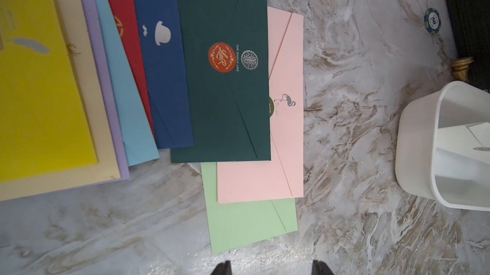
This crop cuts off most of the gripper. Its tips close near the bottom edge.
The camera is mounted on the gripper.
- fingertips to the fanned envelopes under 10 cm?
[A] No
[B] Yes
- [A] No
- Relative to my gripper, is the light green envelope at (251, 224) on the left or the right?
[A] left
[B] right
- [A] left
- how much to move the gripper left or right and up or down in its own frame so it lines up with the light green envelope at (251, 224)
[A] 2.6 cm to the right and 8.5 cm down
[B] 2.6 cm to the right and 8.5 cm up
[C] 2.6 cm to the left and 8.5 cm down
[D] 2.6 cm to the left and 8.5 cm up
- [C] 2.6 cm to the left and 8.5 cm down
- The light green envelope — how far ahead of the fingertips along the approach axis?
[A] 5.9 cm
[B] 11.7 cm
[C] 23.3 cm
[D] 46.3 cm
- [B] 11.7 cm
